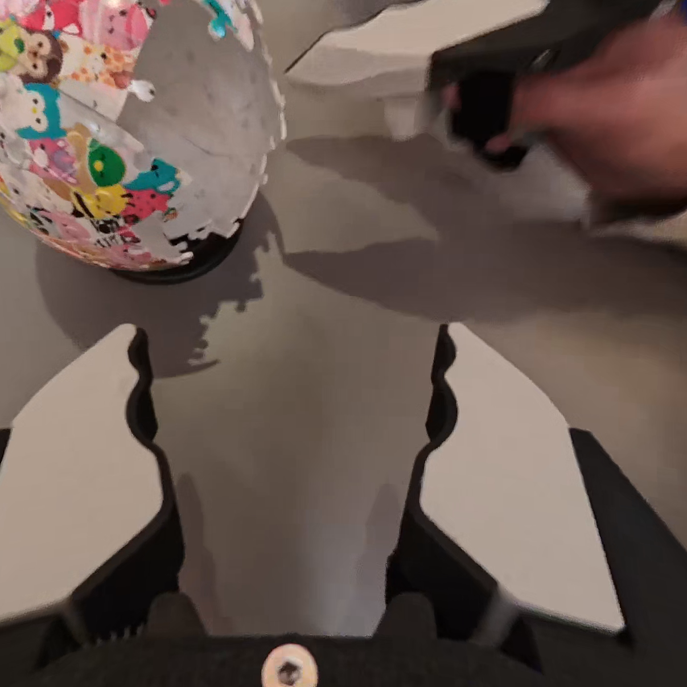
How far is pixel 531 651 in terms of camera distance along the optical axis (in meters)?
0.058

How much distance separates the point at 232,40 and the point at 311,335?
13.9 centimetres

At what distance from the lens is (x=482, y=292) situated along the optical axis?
11.08 inches

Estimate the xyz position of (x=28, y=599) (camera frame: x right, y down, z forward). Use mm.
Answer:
(-41, 33, 54)

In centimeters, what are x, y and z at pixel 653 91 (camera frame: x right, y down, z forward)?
(12.4, -10.3, 20.6)

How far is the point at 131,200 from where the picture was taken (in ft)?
0.488

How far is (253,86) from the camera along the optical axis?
0.536 ft

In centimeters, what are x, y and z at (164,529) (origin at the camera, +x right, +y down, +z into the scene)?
(-2.8, 2.8, 6.6)

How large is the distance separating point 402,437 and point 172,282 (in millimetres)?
147

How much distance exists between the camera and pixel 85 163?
0.138 m

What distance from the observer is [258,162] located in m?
0.182

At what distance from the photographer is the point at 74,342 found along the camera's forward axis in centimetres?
22.0

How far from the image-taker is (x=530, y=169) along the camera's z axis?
31.4 cm

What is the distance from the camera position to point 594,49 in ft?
0.563
